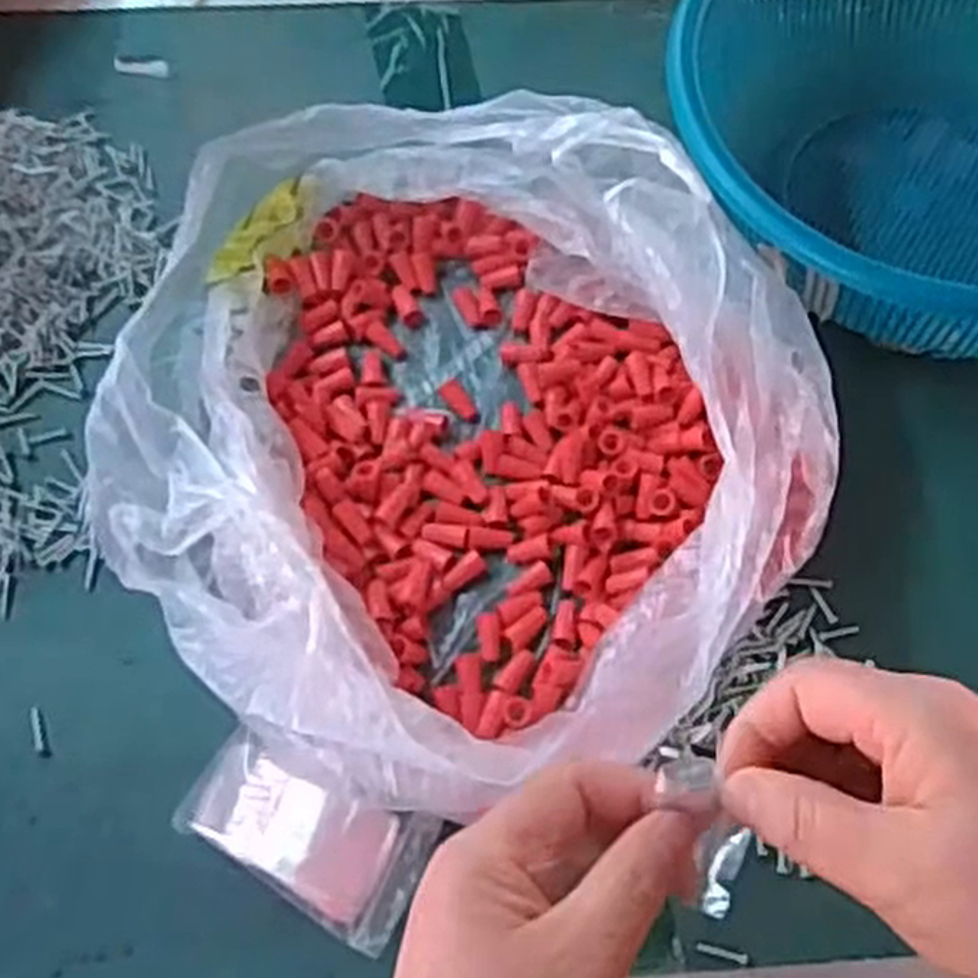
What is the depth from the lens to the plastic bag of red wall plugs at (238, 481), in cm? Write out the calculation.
Opposite edges: (86, 453), (839, 453)
Real size across the view ≈ 35.7 cm
Apparent size = 839 - 86 = 753 px
Focal length ≈ 1130 px
Distance from the camera = focal length × real size / apparent size = 1130 × 35.7 / 753 = 53.6 cm
